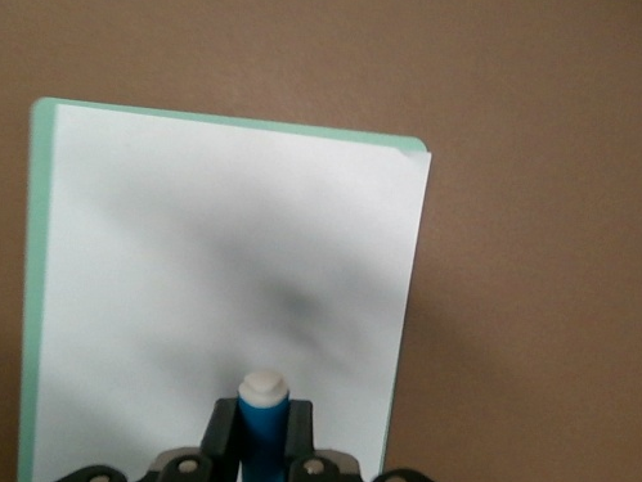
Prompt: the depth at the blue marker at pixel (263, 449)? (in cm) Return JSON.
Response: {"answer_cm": 14.7}

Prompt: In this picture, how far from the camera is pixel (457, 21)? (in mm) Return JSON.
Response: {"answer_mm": 277}

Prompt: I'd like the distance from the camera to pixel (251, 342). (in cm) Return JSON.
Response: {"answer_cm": 29.0}

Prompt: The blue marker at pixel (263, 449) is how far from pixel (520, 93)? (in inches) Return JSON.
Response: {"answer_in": 9.3}

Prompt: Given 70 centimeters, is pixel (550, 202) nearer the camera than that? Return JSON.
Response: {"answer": true}

